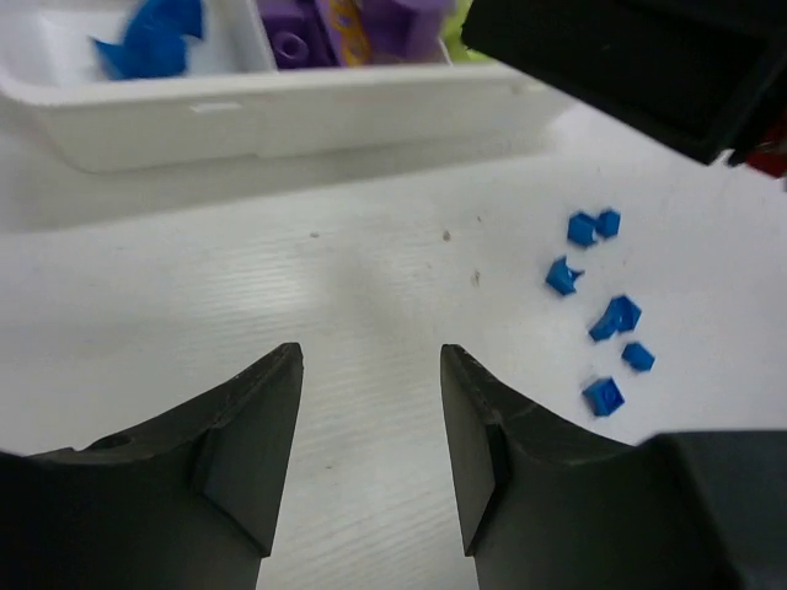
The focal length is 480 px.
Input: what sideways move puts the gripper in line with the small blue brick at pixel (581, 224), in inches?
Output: Right by 5 in.
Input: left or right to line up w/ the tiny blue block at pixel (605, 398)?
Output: Right.
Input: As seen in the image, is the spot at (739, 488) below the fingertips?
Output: Yes.
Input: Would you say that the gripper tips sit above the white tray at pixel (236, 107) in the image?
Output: No.
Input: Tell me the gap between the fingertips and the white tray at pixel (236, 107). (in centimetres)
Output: 10 cm.
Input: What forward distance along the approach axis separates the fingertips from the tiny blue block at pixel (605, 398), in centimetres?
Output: 4 cm.
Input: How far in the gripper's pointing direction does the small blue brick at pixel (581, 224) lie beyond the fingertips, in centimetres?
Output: 13 cm.
